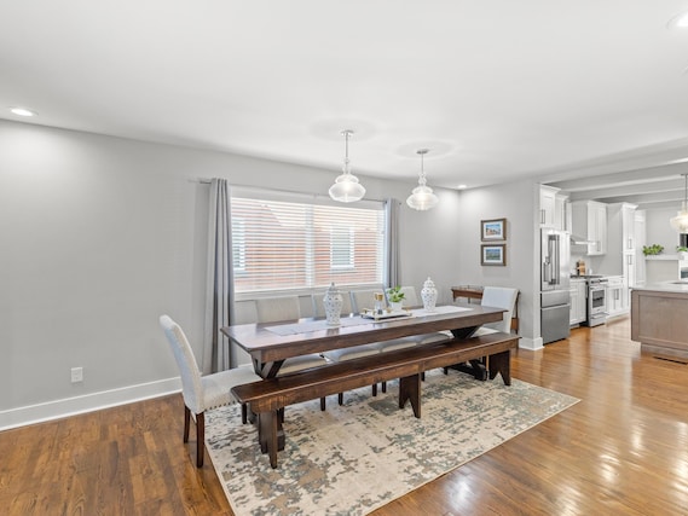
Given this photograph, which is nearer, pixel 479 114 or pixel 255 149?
pixel 479 114

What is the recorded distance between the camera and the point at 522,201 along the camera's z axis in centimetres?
551

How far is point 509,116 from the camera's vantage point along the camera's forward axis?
3.00 meters

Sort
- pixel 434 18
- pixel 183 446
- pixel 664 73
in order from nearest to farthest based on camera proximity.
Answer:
pixel 434 18 → pixel 664 73 → pixel 183 446

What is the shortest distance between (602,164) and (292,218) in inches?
158

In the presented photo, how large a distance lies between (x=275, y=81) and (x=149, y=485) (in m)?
2.69

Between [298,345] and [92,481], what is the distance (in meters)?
1.52

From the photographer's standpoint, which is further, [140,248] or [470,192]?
[470,192]

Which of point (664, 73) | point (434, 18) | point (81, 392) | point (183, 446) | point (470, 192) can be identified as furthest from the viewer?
point (470, 192)

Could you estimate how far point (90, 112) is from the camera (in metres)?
2.94

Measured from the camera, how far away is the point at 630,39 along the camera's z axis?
74.6 inches

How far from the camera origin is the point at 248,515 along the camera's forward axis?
1968 mm

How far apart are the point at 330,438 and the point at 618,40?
10.2 feet

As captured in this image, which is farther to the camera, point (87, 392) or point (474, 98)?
point (87, 392)

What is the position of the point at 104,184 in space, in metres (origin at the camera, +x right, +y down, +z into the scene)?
(-2.27, -0.70, 3.47)

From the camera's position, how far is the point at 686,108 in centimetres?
280

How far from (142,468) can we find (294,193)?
320 cm

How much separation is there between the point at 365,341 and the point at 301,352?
603mm

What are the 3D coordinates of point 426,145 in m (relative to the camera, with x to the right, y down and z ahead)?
(0.86, -1.18, 3.78)

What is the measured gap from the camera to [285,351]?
269 centimetres

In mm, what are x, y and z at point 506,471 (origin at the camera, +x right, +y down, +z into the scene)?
(1058, 1396, 2353)

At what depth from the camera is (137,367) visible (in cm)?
364

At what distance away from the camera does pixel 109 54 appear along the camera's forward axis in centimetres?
209
